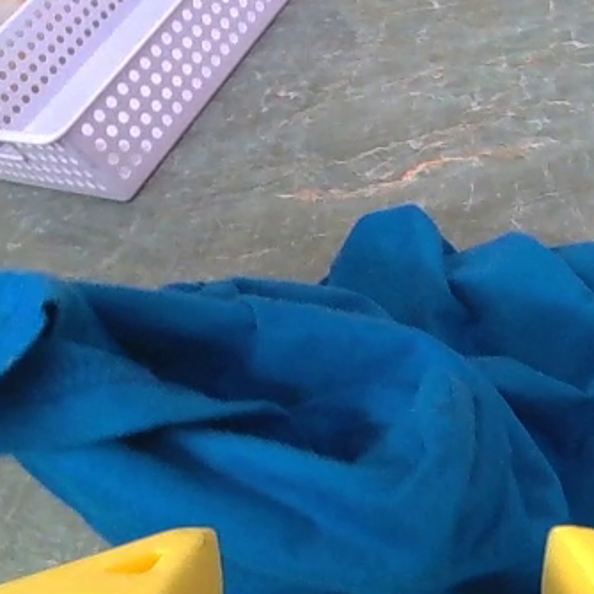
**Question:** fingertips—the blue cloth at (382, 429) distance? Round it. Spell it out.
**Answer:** Eight centimetres.

